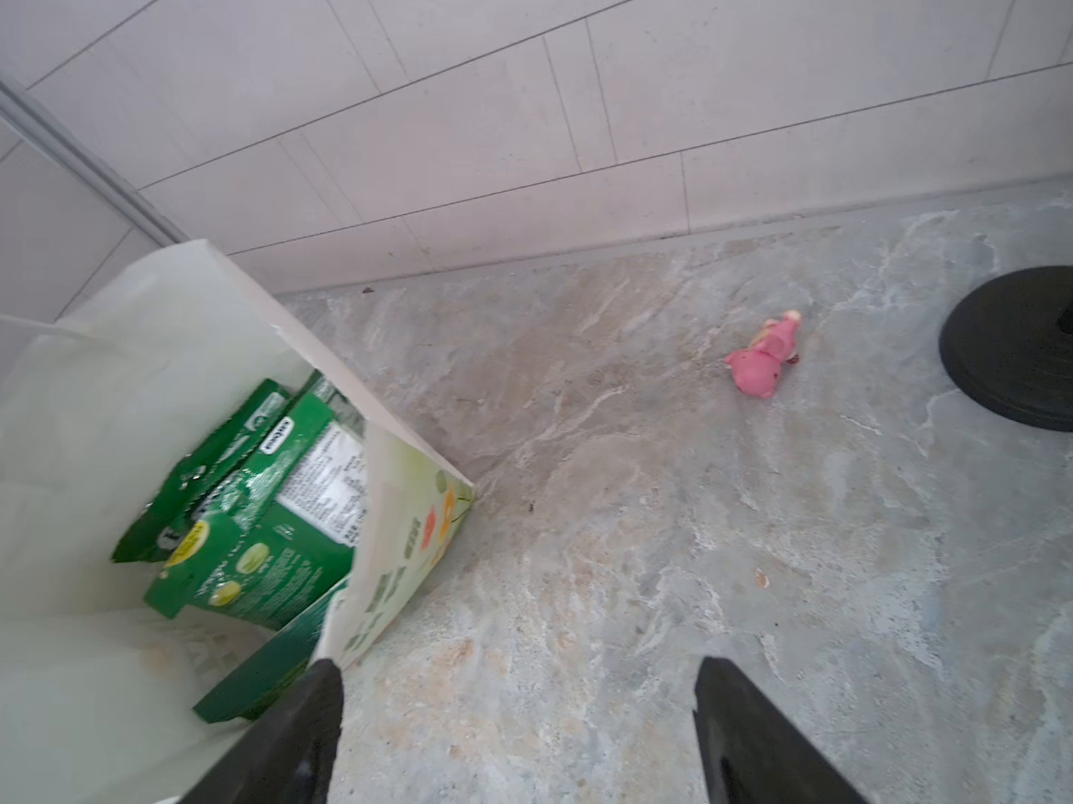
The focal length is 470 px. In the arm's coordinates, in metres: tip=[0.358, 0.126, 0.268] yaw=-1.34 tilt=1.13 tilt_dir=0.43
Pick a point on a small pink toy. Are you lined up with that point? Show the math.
Small pink toy: at (766, 358)
Going straight down, the gripper lands at: (673, 747)
Offset right in the picture: about 0.117 m
Offset up in the picture: about 0.222 m
Picture right, in the arm's axes = (cos(yaw), sin(yaw)) = (cos(-1.34), sin(-1.34)) = (0.229, -0.973)
Picture up, in the arm's axes = (-sin(yaw), cos(yaw)) = (0.973, 0.229)
Move = offset right * picture right + offset up * picture up = 0.117 * (0.229, -0.973) + 0.222 * (0.973, 0.229) = (0.243, -0.063) m
Target = tip + move = (0.358, 0.126) + (0.243, -0.063) = (0.601, 0.063) m
Length of the move = sqrt(0.243^2 + (-0.063)^2) = 0.251 m
Lined up (within 0.02 m)? 0.251 >= 0.02, so no
